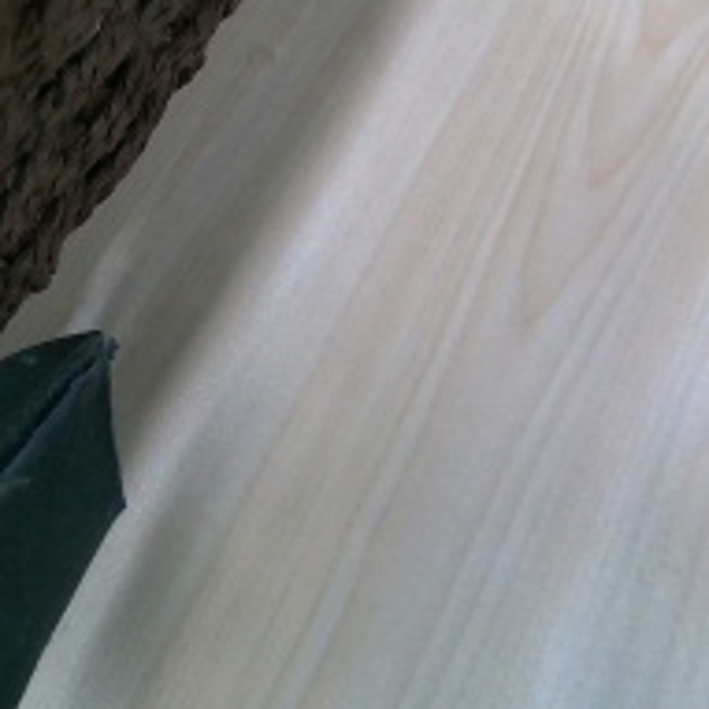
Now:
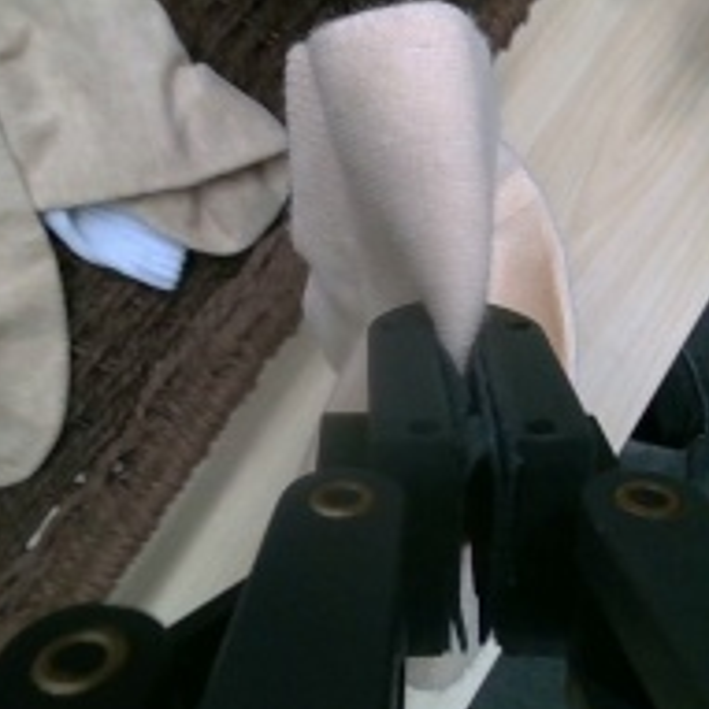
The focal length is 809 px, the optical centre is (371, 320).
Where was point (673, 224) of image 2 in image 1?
out of view
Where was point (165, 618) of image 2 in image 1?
out of view
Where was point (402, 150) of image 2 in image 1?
out of view
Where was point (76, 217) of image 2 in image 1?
out of view
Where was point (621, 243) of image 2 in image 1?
out of view
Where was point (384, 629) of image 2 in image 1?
on the gripper
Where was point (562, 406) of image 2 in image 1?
on the gripper
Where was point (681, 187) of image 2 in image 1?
out of view
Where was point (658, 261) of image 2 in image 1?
out of view
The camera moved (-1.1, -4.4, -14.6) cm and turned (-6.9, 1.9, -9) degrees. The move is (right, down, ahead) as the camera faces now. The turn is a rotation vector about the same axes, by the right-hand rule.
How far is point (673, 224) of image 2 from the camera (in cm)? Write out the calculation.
In image 1: out of view, so can't triangulate
Depth: about 35.7 cm
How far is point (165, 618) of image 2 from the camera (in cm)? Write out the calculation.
In image 1: out of view, so can't triangulate
Depth: about 28.0 cm
